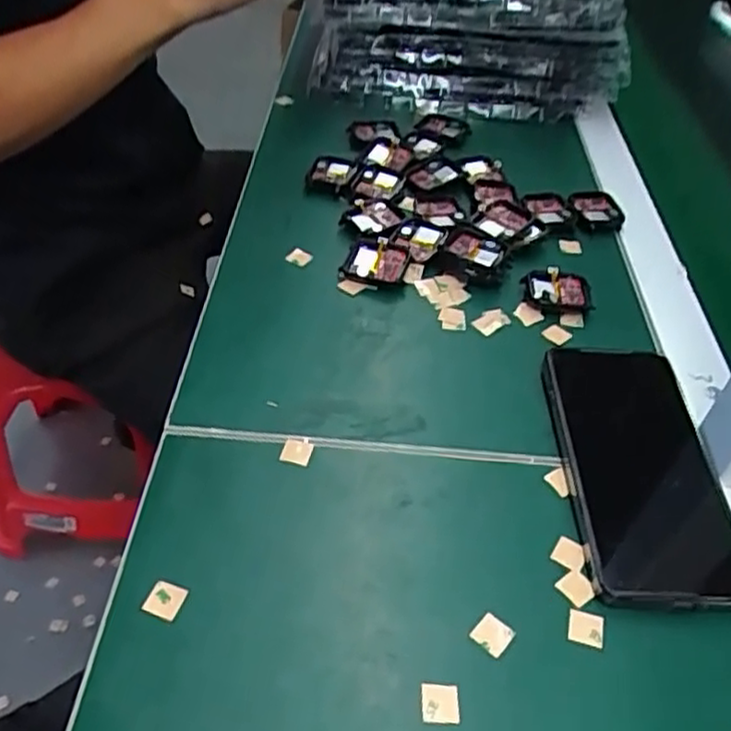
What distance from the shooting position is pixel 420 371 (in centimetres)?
44.2

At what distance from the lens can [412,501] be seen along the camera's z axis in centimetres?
37.2

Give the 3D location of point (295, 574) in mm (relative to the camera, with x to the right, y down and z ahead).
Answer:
(-33, 98, 334)

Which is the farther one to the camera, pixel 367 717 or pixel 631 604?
pixel 631 604

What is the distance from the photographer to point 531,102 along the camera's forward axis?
0.677 metres

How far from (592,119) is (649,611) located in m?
0.516

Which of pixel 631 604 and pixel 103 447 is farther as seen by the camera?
pixel 103 447

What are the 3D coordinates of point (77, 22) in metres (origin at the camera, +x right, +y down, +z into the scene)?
(-0.235, -0.281, 0.585)

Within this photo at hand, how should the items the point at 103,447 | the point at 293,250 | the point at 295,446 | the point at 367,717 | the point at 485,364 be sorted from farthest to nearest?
1. the point at 103,447
2. the point at 293,250
3. the point at 485,364
4. the point at 295,446
5. the point at 367,717

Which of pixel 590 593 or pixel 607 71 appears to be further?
pixel 607 71

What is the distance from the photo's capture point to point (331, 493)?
37.0 centimetres

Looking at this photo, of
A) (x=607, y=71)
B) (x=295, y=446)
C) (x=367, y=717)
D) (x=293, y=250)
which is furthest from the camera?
(x=607, y=71)

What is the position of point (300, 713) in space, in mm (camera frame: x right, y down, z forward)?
(-27, 142, 292)

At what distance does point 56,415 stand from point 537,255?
105.1 centimetres

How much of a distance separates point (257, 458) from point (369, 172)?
0.290 meters

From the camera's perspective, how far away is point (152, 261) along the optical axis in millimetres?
729

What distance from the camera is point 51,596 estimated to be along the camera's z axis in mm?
1062

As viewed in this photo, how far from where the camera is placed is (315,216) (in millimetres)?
558

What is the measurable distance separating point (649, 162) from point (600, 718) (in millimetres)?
704

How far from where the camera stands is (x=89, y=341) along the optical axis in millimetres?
695

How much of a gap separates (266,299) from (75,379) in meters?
0.364

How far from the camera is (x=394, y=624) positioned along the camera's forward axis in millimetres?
323

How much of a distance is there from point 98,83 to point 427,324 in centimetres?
36.8
